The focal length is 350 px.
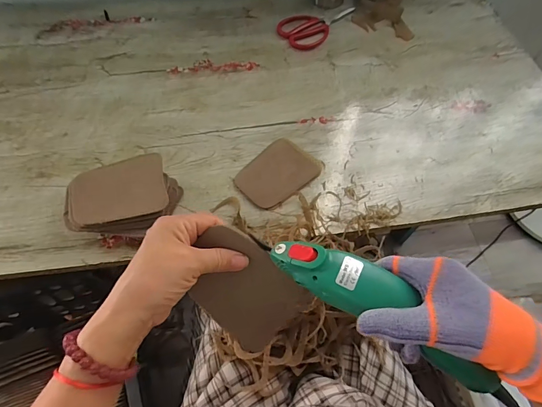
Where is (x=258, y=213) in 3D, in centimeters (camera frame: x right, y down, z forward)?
(-1.8, 1.5, 52.0)

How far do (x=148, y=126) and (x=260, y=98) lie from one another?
0.204 m

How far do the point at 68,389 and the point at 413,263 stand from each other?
272mm

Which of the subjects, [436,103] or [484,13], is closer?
[436,103]

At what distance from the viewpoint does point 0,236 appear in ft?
1.586

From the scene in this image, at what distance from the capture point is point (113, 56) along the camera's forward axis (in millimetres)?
695

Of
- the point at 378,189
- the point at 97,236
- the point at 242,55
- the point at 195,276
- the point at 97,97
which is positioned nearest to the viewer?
the point at 195,276

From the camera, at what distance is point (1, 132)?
1.903 ft

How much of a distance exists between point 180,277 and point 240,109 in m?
0.424

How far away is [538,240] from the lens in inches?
44.08

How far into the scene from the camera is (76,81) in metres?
0.647

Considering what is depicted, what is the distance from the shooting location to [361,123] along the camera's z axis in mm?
630

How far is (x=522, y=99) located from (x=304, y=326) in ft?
2.019

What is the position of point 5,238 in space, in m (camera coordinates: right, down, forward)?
(-0.361, 0.047, 0.483)

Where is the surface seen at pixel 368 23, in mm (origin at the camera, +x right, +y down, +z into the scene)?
(217, -399, 787)

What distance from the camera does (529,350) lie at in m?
0.240

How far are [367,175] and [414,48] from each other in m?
0.372

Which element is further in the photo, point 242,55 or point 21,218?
point 242,55

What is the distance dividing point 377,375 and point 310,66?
1.818 feet

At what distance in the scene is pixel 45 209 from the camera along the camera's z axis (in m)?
0.510

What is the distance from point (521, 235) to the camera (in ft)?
3.692

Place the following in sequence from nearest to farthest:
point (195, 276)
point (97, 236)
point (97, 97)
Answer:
point (195, 276) → point (97, 236) → point (97, 97)

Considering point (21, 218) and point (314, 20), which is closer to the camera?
point (21, 218)
